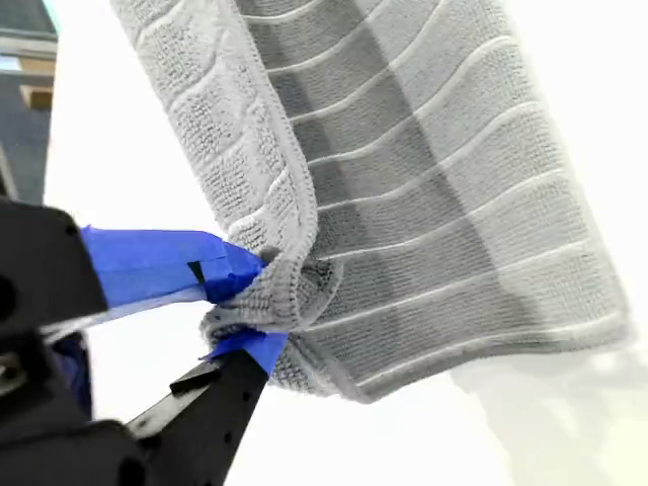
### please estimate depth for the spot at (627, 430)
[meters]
Depth: 0.164 m.

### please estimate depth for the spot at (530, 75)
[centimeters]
Around 16.3 cm.

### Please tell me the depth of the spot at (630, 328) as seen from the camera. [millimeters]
Roughly 157 mm from the viewpoint.

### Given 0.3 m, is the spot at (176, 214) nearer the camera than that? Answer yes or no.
no

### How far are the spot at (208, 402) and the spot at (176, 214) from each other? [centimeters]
About 38.9 cm apart.

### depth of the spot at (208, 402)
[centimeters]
Looks like 9.0 cm.

